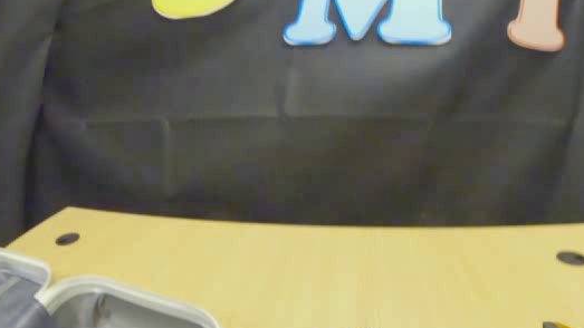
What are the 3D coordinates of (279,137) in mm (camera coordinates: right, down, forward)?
(-32, -70, 873)

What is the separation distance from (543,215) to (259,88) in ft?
2.632

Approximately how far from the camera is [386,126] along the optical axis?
79.9 cm

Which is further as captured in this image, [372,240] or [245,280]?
[372,240]

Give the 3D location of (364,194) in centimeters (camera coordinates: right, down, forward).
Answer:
(17.2, 8.3, 83.7)

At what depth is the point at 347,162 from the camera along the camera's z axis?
0.837 m

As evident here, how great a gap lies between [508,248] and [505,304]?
0.198 metres

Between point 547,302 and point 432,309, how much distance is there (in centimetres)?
15.8

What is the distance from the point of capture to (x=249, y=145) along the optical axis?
0.898 meters

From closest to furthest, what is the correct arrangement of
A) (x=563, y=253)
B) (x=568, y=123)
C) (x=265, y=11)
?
(x=563, y=253)
(x=568, y=123)
(x=265, y=11)

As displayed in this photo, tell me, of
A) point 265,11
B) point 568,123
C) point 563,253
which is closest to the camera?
point 563,253

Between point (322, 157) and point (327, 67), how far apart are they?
241 millimetres

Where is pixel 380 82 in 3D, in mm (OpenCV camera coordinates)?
(193, -216, 789)

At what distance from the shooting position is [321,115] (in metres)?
0.838

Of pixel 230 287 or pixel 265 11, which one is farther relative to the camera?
pixel 265 11

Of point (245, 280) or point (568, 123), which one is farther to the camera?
point (568, 123)

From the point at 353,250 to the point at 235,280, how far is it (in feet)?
0.670

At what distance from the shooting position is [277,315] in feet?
1.305

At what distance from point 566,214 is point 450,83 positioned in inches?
19.27

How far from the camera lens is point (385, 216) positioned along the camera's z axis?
2.732 feet

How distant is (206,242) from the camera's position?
619mm

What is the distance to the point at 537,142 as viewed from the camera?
673 mm

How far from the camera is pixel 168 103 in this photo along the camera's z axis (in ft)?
3.147
